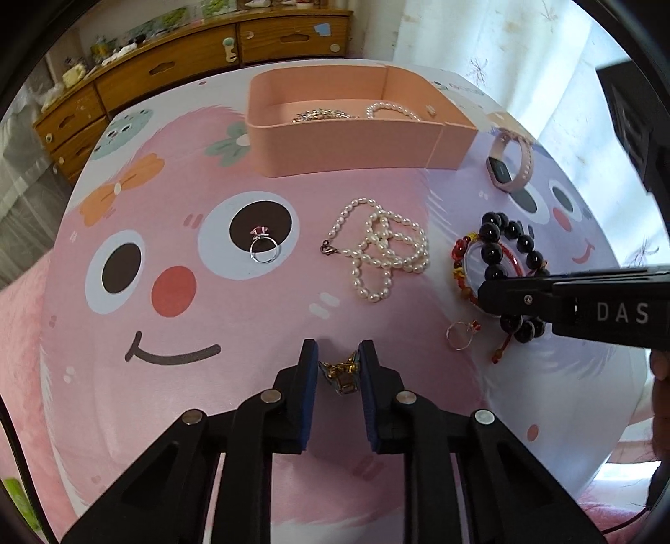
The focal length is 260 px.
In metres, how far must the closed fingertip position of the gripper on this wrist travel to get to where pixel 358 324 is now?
0.020

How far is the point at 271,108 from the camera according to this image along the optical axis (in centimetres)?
21.5

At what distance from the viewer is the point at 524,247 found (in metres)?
0.161

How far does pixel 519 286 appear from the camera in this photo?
0.111 m

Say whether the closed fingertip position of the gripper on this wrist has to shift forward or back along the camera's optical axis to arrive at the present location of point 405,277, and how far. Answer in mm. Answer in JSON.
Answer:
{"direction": "forward", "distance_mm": 20}

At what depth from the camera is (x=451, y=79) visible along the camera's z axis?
32.7 centimetres

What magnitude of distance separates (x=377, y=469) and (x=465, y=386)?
2.66 inches

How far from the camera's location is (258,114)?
180 millimetres

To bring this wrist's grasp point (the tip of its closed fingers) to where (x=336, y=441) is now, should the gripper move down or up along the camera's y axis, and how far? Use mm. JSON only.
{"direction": "down", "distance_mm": 44}

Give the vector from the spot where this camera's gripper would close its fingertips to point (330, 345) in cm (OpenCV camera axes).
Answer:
(-0.1, -0.3, 0.1)

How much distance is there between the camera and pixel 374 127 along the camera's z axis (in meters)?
0.150

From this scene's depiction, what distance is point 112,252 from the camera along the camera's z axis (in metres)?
0.144

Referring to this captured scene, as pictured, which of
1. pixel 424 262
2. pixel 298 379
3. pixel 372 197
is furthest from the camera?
pixel 372 197

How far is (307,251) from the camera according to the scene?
0.504 ft

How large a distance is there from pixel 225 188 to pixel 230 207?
2.1cm

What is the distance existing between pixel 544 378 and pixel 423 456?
5.92 inches

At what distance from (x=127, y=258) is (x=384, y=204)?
0.192 meters

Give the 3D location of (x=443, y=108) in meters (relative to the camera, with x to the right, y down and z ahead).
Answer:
(0.103, -0.164, 0.184)

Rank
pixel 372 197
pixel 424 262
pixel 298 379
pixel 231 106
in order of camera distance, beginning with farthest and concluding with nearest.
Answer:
pixel 231 106
pixel 372 197
pixel 424 262
pixel 298 379

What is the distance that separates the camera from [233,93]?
0.796 ft

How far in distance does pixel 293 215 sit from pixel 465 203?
0.135 meters

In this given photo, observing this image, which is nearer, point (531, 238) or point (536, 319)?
point (536, 319)

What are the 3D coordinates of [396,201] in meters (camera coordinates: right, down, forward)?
(0.045, -0.060, 0.176)

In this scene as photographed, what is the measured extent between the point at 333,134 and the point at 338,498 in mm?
216

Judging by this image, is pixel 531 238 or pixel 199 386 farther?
pixel 531 238

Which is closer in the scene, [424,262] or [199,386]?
[199,386]

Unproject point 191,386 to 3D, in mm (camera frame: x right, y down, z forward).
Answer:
(-77, 55, 117)
